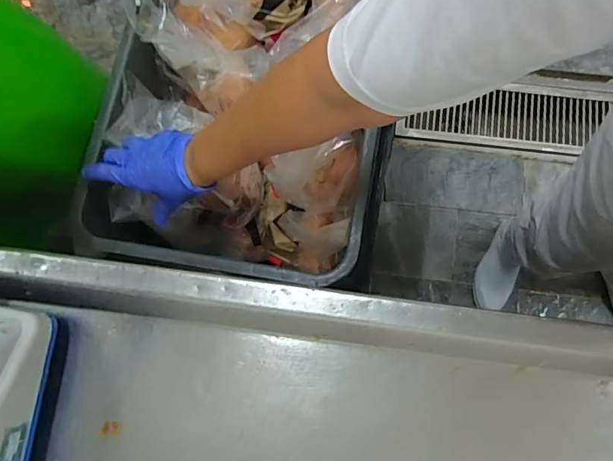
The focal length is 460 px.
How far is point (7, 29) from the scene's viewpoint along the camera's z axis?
595 millimetres

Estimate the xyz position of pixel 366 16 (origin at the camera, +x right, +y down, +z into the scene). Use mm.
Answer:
(39, -136, 285)

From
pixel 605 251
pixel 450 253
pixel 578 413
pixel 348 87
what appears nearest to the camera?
pixel 348 87

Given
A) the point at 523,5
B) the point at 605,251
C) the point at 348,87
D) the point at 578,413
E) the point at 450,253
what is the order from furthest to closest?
the point at 450,253 > the point at 605,251 > the point at 578,413 > the point at 348,87 > the point at 523,5

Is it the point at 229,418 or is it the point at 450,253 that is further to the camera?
the point at 450,253

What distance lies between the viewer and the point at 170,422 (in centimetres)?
47.8

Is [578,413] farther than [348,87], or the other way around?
[578,413]

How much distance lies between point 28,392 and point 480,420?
41.8cm

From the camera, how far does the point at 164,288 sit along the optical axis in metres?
0.482

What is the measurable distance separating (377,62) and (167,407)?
1.258ft

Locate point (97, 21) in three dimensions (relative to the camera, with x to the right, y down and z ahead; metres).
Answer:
(-0.638, -0.651, 1.499)

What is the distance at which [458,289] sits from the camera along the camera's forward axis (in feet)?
3.919

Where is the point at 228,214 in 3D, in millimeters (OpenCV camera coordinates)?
(-103, -24, 652)

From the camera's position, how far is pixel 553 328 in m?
0.416

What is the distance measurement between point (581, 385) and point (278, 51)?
1.846ft

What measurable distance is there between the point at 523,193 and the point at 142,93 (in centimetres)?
99.4

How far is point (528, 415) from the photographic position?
436 millimetres

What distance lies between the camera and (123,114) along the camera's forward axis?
0.629m

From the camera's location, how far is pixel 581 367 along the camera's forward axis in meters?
0.418

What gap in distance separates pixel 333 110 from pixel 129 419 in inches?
14.14

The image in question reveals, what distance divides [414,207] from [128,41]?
0.842 metres

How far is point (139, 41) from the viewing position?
2.079 ft

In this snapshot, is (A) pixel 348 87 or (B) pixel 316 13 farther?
(B) pixel 316 13
